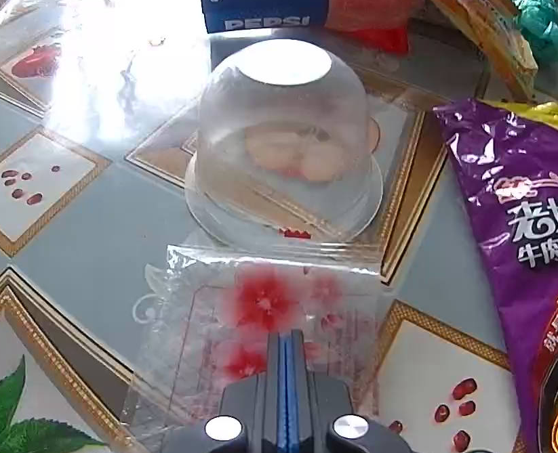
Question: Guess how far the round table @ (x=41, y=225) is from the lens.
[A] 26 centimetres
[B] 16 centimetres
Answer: B

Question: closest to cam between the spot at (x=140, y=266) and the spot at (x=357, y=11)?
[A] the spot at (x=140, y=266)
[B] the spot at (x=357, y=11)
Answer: A

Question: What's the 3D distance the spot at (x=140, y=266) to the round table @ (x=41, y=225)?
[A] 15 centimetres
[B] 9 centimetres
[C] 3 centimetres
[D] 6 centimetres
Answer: D

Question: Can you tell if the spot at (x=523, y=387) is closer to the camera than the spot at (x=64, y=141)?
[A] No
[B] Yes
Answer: B

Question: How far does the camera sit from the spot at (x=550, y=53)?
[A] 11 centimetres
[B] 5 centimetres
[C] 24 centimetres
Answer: C

